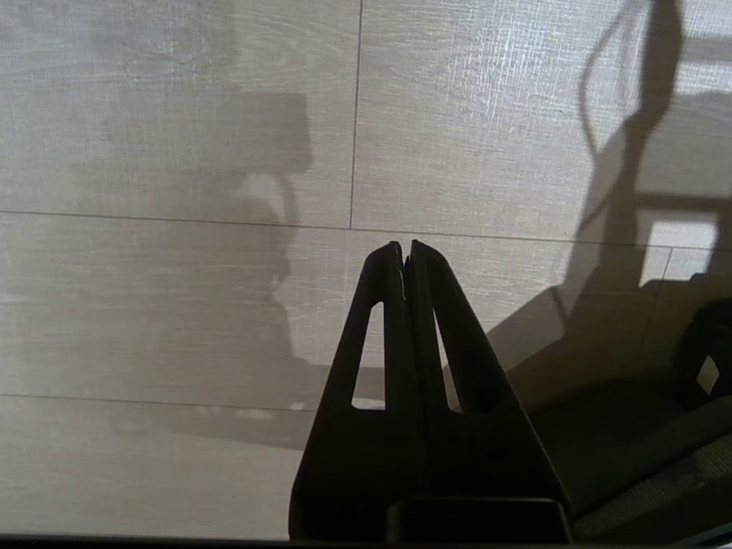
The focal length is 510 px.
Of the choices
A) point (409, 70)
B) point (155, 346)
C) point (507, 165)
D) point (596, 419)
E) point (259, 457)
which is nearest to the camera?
point (409, 70)

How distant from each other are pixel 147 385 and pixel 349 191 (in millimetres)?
283

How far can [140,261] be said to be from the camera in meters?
0.45

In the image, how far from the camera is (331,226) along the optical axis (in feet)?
1.44

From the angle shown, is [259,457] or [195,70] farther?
[259,457]

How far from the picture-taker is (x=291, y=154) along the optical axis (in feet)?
1.36

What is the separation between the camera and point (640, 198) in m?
0.43

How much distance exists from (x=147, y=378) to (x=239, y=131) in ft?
0.86

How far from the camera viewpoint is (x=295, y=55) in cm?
38.5

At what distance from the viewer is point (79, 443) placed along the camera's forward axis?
1.771ft

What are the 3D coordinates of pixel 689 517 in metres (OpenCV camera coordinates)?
(0.171, 0.129, 0.271)

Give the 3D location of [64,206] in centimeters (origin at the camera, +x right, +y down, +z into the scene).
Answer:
(-25.7, -5.8, 43.3)

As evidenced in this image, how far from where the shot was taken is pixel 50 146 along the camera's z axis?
413 mm

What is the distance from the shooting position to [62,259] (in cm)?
45.3

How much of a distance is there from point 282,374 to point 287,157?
21.0cm

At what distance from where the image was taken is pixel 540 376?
498 millimetres

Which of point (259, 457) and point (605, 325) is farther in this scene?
point (259, 457)

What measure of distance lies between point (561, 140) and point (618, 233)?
9.9 centimetres

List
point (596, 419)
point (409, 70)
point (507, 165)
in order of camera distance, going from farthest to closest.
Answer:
point (596, 419)
point (507, 165)
point (409, 70)

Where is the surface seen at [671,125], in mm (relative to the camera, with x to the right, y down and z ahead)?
(239, -116, 404)

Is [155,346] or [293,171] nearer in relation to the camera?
[293,171]

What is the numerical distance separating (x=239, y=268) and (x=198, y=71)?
164 millimetres

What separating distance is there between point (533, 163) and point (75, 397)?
19.34 inches
